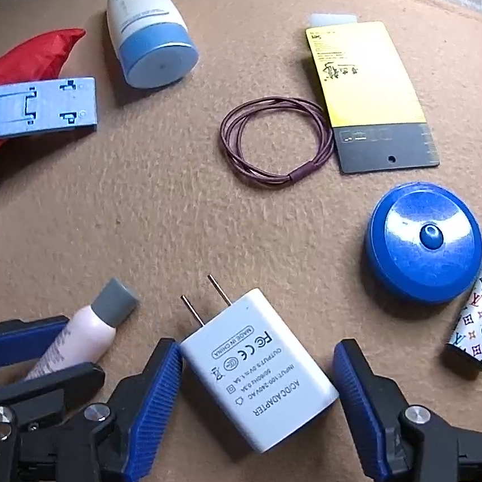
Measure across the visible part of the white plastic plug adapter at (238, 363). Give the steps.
Physical size ≈ 3.3 cm
Edges: (207, 388), (287, 326)
Size in pixels = √((287 − 207)² + (388 − 326)²) = 101 px
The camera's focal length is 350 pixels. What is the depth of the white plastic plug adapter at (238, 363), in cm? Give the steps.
Depth = focal length × physical size ÷ size in pixels = 350 × 3.3 ÷ 101 = 11.4 cm
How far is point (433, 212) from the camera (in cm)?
12.5
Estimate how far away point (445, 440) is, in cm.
6.3
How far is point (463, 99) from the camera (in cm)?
15.4
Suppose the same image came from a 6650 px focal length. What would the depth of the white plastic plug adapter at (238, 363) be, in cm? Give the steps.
Depth = focal length × physical size ÷ size in pixels = 6650 × 3.3 ÷ 101 = 217.3 cm
